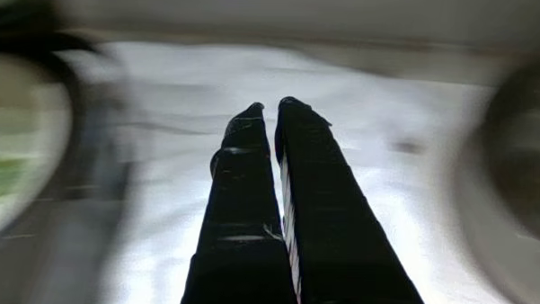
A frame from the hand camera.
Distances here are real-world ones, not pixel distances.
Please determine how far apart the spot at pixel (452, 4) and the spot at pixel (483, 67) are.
8.7 cm
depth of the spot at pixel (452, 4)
61.9 cm
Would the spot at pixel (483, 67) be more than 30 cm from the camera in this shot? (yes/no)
yes
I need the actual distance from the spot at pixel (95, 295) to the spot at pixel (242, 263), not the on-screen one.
47.1 cm
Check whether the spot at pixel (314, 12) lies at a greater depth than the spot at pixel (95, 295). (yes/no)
yes
